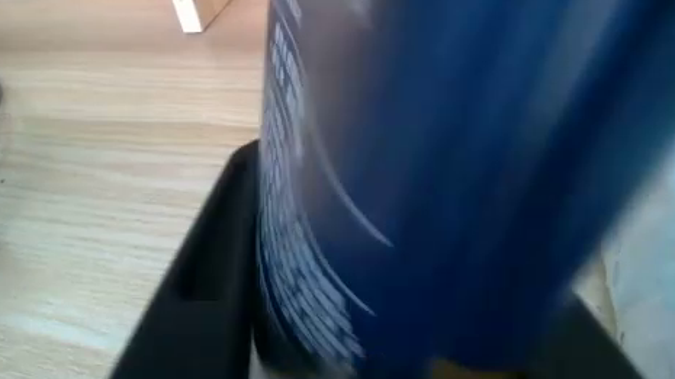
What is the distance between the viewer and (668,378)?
121 millimetres

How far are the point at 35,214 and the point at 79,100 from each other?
4.44 inches

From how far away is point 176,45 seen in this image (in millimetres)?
370

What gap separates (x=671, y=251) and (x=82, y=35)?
0.457 metres

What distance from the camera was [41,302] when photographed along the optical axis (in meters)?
0.208

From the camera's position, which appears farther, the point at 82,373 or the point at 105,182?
the point at 105,182

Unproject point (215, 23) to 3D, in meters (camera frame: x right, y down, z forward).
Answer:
(-0.101, -0.136, 0.383)

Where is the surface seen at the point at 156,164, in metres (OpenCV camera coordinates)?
(-0.104, -0.014, 0.267)

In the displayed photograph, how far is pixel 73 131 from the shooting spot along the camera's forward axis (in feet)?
0.997

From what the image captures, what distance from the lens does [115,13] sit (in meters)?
0.442

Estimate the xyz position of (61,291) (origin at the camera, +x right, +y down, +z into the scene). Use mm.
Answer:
(-126, 47, 211)

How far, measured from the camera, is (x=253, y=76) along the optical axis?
31.6 cm

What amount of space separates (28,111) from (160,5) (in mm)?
170

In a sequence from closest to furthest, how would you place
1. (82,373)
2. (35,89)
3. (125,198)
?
(82,373) → (125,198) → (35,89)

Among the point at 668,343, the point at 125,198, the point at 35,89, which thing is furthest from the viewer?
the point at 35,89

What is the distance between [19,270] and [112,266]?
5.0 centimetres

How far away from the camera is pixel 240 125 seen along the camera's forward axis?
280 millimetres

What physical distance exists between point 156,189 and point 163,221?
0.026 m

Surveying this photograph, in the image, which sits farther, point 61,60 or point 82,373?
point 61,60

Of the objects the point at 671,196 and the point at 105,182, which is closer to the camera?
the point at 671,196

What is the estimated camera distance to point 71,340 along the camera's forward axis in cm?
19.2

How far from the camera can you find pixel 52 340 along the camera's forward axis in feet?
0.633

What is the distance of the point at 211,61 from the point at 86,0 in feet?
0.810
